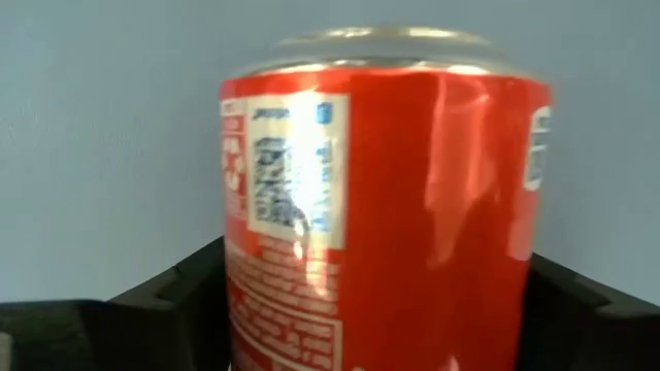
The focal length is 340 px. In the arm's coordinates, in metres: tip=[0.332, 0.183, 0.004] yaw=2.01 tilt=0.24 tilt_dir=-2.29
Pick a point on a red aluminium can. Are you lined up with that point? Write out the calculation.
Red aluminium can: at (386, 129)
Spot straight below the gripper: (365, 244)
Gap right in the image ≈ 0.003 m
Gap up in the image ≈ 0.035 m
Image right, in the arm's axes = (cos(yaw), sin(yaw)) = (cos(2.01), sin(2.01)) = (-0.425, 0.905)
Image up, in the arm's axes = (-sin(yaw), cos(yaw)) = (-0.905, -0.425)
Move = gap right × image right + gap up × image up = 0.003 × (-0.425, 0.905) + 0.035 × (-0.905, -0.425) = (-0.033, -0.012) m
New position = tip + move = (0.332, 0.183) + (-0.033, -0.012) = (0.299, 0.171) m
Distance to move = √((-0.033)² + (-0.012)²) = 0.035 m
Lined up (within 0.02 m)? 0.035 ≥ 0.02, so no
